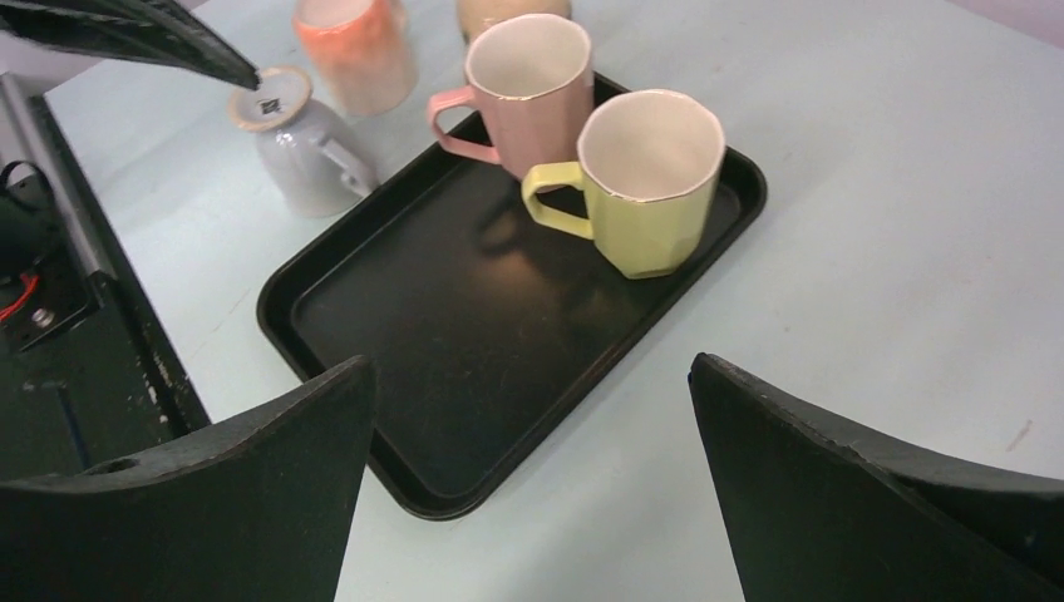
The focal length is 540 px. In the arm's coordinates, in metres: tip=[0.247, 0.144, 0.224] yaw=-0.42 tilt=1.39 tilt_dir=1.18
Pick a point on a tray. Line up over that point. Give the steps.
Tray: at (493, 316)
Where the gripper would land: (577, 496)
Offset right in the image ≈ -0.058 m
Offset up in the image ≈ 0.127 m
Image right, in the arm's axes = (cos(yaw), sin(yaw)) = (cos(-0.42), sin(-0.42)) = (0.913, -0.408)
Image up, in the arm's axes = (-sin(yaw), cos(yaw)) = (0.408, 0.913)
Move = offset right × image right + offset up × image up = -0.058 × (0.913, -0.408) + 0.127 × (0.408, 0.913) = (-0.001, 0.140) m
Target = tip + move = (0.247, 0.144) + (-0.001, 0.140) = (0.246, 0.284) m
Distance to move = √((-0.001)² + 0.140²) = 0.140 m
Lined up before the move (within 0.02 m)? 0.140 ≥ 0.02, so no
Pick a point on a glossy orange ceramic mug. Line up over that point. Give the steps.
Glossy orange ceramic mug: at (349, 30)
Where the gripper would land: (577, 496)
Offset right in the image ≈ -0.170 m
Offset up in the image ≈ 0.351 m
Image right, in the arm's axes = (cos(yaw), sin(yaw)) = (cos(-0.42), sin(-0.42)) = (0.913, -0.408)
Image up, in the arm's axes = (-sin(yaw), cos(yaw)) = (0.408, 0.913)
Move = offset right × image right + offset up × image up = -0.170 × (0.913, -0.408) + 0.351 × (0.408, 0.913) = (-0.012, 0.390) m
Target = tip + move = (0.247, 0.144) + (-0.012, 0.390) = (0.235, 0.534) m
Distance to move = √((-0.012)² + 0.390²) = 0.390 m
Lined up before the move (within 0.02 m)? 0.390 ≥ 0.02, so no
